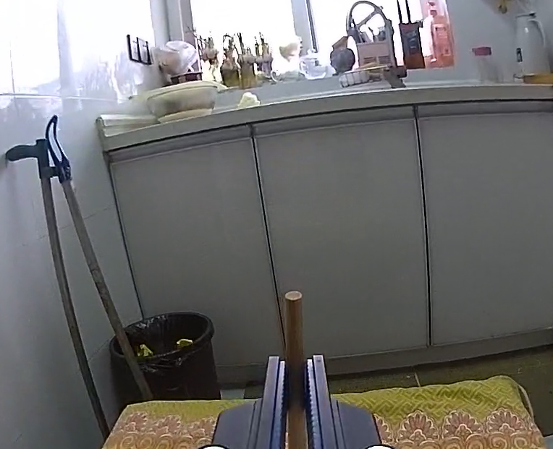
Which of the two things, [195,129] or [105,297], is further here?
[195,129]

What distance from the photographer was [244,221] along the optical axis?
1.127 metres

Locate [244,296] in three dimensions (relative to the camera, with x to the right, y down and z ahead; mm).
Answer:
(-86, 188, 1170)

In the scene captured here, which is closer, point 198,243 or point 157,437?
point 157,437

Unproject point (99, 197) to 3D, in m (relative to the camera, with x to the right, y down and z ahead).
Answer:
(-0.451, -0.074, 1.078)

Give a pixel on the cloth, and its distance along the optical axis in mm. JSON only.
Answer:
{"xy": [449, 426], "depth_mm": 508}

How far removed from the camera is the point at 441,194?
1.059m

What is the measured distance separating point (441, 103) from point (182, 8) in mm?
1193

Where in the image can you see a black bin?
(167,355)

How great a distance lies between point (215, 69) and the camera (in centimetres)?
163.3

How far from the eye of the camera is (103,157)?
1121 mm

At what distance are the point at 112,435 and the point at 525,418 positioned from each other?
0.595 meters

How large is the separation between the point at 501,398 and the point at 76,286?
0.858m

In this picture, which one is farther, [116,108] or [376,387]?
[116,108]

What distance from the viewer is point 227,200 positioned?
1.119 metres

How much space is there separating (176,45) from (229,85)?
0.848ft

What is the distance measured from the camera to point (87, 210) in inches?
39.74

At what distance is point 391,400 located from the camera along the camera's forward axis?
0.587 meters

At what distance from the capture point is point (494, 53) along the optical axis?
4.637ft
